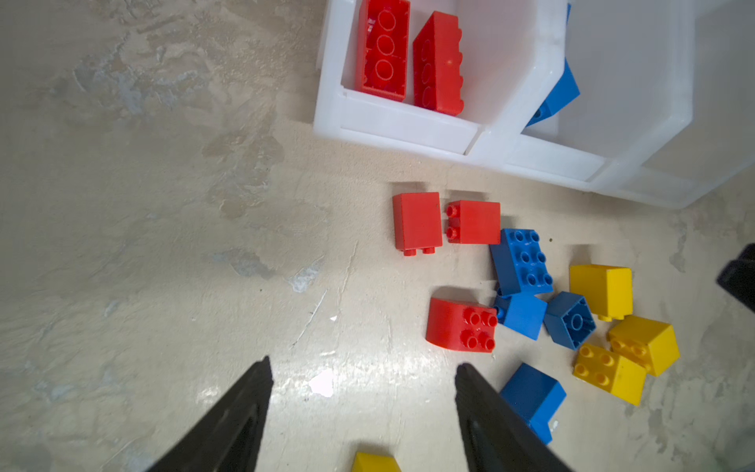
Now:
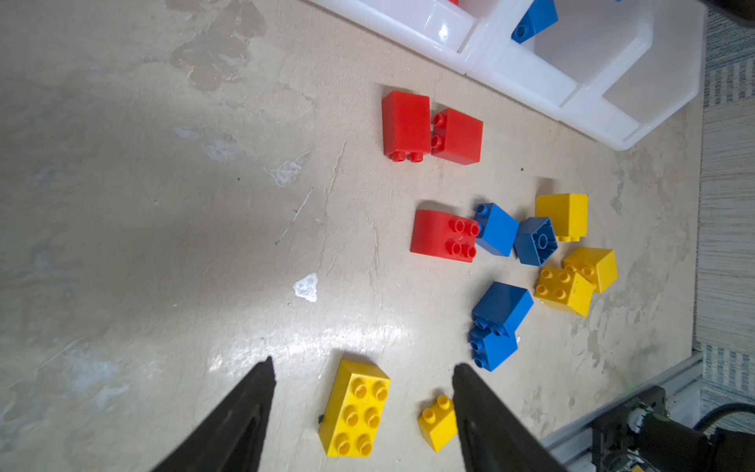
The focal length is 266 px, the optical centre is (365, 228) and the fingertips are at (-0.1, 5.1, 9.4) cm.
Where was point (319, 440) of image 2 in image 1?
out of view
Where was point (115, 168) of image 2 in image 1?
[162, 295]
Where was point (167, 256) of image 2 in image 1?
[201, 364]
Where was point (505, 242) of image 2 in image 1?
[531, 325]
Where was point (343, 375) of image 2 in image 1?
[357, 469]
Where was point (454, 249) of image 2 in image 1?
[469, 343]
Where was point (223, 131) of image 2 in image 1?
[247, 250]
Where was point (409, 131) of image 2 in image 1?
[419, 228]
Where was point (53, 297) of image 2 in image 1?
[115, 406]
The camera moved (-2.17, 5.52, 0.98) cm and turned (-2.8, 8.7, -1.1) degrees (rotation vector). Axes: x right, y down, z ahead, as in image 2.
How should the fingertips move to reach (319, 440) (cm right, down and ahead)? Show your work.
Match in image 1: out of view, so can't triangulate
Estimated depth ≈ 18.0 cm
Right of the camera ≈ -3.1 cm
Down from the camera ≈ 13.5 cm
From the fingertips = (right, down, depth) − fingertips = (-3.1, 13.5, 18.0) − (-0.1, 5.1, 9.4) = (-3.0, 8.4, 8.6) cm
Between the fingers? no
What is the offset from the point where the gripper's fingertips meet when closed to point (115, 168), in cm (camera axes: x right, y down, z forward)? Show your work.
Match in image 1: (162, 295)
Lens distortion: small
Corrected for the turn = (162, 295) rotated by (2.8, -8.7, 1.1) degrees = (91, 285)
Disparity in y = 285 − 168 = 117 px
Pixels from centre = 285 − 228 = 57 px
Depth = (focal length × move down − pixels from centre × move ahead) ÷ disparity = (266 × 5.52 − 57 × 0.98) ÷ 117 = (1468.32 − 55.86) ÷ 117 = 1412.46 ÷ 117 = 12.1 cm
Right of the camera = (x − centre x) × depth ÷ focal length = (115 − 365) × 12.1 ÷ 266 = -11.4 cm
Down from the camera = (y − centre y) × depth ÷ focal length = (168 − 228) × 12.1 ÷ 266 = -2.7 cm
From the fingertips = (right, down, depth) − fingertips = (-11.4, -2.7, 12.1) − (-0.1, 5.1, 9.4) = (-11.3, -7.8, 2.7) cm
Between the fingers? no
